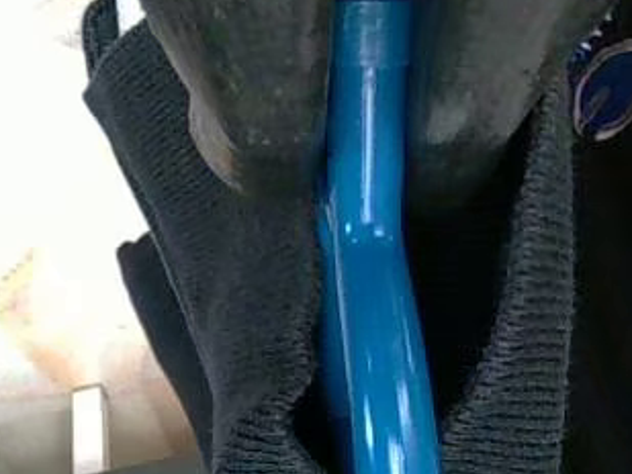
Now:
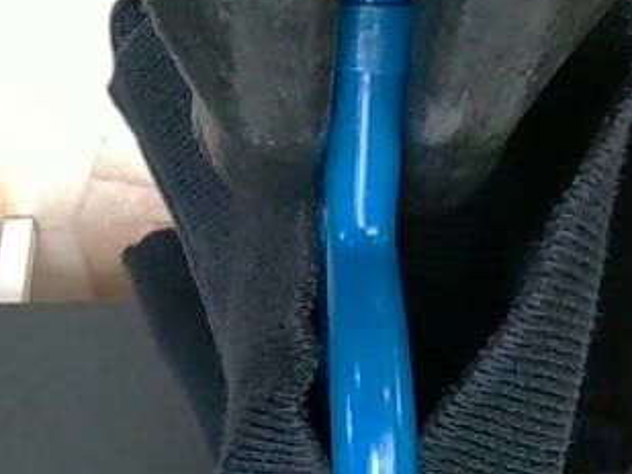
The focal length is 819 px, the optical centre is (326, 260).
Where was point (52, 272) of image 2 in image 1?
[128, 436]
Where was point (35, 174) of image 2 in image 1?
[97, 339]
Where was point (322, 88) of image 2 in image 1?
on the gripper
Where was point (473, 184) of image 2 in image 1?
on the gripper
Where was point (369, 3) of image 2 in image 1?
moved
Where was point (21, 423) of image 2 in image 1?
out of view
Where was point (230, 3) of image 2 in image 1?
on the gripper
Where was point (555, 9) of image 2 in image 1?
on the gripper
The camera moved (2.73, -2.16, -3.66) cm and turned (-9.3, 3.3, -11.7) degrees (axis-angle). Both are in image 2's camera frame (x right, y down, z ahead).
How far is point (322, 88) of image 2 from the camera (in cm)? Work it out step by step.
Match in image 1: it moves with the camera, so can't triangulate
Depth by eye ~ 7.1 cm
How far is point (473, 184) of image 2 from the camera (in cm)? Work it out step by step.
Match in image 1: it moves with the camera, so can't triangulate
Depth by eye ~ 8.3 cm
